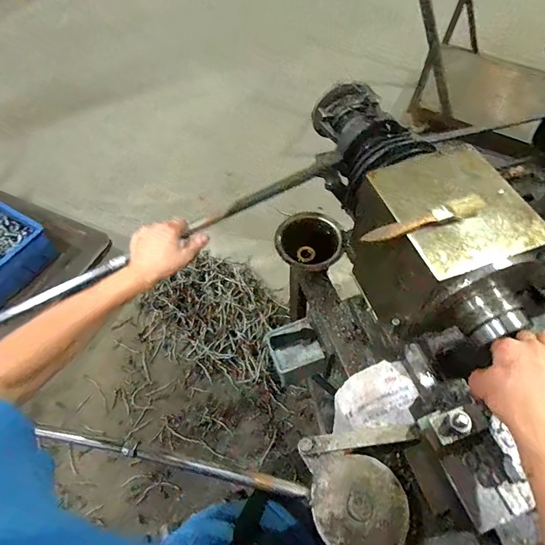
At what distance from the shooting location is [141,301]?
1.553 metres

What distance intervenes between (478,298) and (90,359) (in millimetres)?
1426

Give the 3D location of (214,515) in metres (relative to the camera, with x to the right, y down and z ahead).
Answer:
(-0.078, 0.331, 0.527)

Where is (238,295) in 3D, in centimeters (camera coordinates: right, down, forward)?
(-12.7, 8.6, 143.5)

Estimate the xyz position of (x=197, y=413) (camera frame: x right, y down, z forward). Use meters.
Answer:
(-0.262, 0.493, 1.354)

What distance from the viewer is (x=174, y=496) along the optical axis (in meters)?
1.209

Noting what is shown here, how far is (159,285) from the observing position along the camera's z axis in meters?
1.551

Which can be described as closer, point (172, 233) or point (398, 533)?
point (398, 533)

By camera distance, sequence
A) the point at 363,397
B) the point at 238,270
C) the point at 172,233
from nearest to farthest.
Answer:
the point at 172,233 → the point at 363,397 → the point at 238,270

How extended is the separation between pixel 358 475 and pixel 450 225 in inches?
11.93

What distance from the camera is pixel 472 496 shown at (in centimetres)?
40.2

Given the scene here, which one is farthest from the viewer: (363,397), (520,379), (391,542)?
(363,397)

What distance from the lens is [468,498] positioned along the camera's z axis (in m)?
0.402

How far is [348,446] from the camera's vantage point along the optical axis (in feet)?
1.473

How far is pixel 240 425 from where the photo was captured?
1320 mm

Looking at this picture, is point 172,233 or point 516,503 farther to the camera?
point 172,233

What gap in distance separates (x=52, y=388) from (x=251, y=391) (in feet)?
2.369

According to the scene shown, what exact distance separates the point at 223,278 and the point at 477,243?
43.47 inches

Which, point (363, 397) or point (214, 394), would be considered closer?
point (363, 397)

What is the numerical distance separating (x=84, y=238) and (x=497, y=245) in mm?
1522

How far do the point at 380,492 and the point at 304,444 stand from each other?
9.5cm

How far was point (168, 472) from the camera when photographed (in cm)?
125.3

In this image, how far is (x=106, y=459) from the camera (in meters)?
1.281
